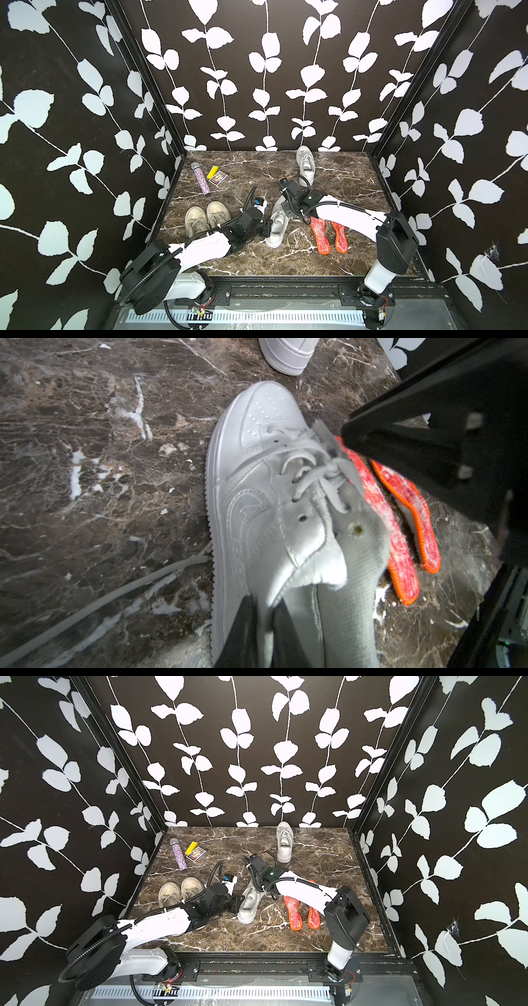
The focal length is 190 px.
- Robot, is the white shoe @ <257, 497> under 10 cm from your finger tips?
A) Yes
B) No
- A
